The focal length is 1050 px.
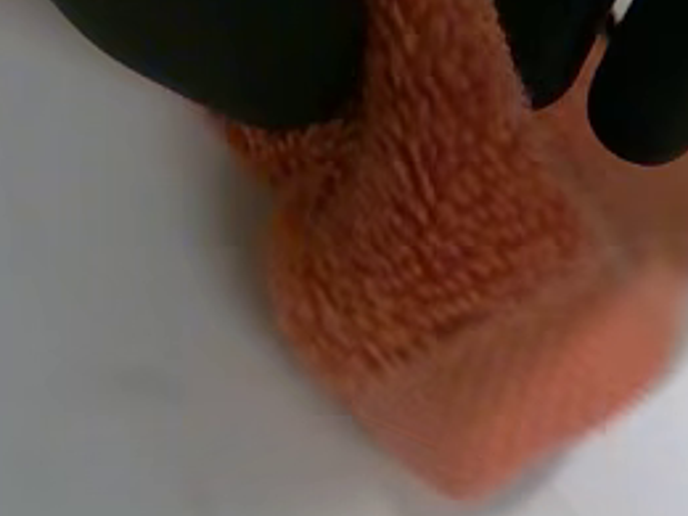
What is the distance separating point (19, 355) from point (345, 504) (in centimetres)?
3.5

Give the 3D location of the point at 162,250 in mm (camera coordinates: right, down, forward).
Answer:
(-19, -1, 115)

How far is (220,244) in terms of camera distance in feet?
0.39

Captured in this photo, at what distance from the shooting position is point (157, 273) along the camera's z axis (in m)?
0.11

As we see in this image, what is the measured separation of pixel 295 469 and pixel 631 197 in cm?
7.4

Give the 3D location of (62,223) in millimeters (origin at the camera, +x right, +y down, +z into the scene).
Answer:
(-28, -4, 110)

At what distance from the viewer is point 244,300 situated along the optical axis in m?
0.12

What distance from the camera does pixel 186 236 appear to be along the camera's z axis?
0.12 meters

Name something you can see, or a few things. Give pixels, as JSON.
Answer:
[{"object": "towel", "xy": [440, 260]}]

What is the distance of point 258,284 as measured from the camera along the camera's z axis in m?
0.12

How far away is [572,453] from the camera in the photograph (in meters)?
0.13

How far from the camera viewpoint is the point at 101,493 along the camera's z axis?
10.2 cm

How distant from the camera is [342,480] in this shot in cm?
11.2
